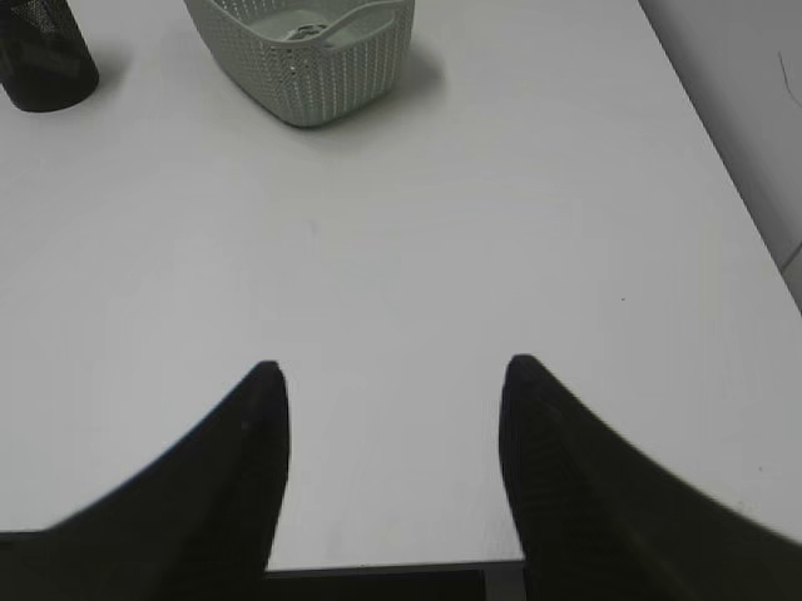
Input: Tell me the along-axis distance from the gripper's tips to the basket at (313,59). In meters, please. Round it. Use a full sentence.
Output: For the fingertips to be even with the basket at (313,59), the arm must advance 0.39 m.
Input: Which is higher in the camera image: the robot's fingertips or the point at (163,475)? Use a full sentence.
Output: In the camera image, the robot's fingertips appear higher than the point at (163,475).
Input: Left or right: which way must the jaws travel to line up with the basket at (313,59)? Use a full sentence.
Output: For alignment with the basket at (313,59), the direction of travel is left.
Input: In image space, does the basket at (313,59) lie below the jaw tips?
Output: No.
